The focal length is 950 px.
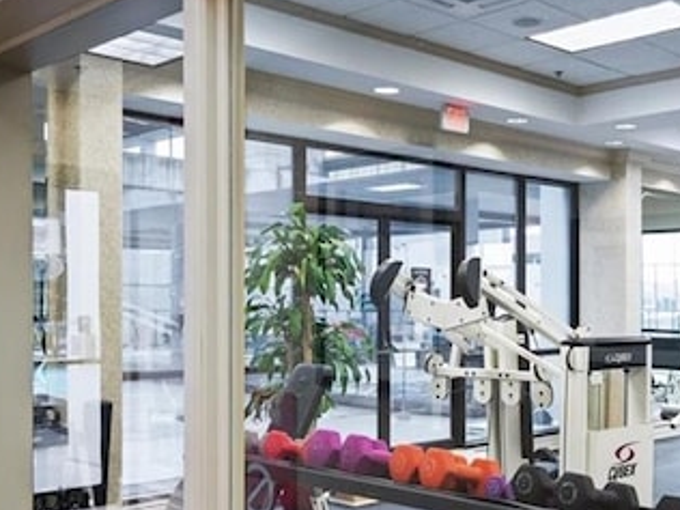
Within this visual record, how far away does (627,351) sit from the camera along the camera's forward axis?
504 cm

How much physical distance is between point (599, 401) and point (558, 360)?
315mm

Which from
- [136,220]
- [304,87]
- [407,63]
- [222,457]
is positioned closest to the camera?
[222,457]

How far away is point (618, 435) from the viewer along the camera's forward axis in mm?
4904

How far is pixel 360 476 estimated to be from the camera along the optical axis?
11.5 feet

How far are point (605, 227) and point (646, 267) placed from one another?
73 cm

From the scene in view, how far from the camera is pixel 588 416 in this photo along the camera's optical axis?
4.94 metres

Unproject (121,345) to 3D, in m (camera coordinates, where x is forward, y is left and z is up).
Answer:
(2.76, 0.61, -0.26)

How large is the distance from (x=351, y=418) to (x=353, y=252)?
1.20m

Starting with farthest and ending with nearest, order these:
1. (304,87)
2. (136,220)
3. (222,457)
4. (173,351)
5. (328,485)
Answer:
(304,87)
(328,485)
(136,220)
(173,351)
(222,457)

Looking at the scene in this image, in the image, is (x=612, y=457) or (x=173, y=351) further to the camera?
(x=612, y=457)

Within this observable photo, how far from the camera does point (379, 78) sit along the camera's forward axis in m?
5.58

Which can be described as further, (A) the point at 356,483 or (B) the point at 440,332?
(B) the point at 440,332

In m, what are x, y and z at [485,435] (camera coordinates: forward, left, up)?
(5.02, -0.78, -0.97)

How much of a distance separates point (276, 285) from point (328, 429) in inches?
40.7

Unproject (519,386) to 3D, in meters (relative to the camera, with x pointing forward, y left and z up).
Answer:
(5.15, -0.99, -0.72)

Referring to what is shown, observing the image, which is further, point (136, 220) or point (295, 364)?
point (295, 364)

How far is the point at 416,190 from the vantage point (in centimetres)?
616

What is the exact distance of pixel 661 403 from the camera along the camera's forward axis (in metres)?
4.87

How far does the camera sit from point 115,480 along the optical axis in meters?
3.25

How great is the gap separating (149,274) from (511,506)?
1743 mm

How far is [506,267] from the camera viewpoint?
559 centimetres

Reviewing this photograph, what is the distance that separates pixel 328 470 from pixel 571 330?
7.83 ft
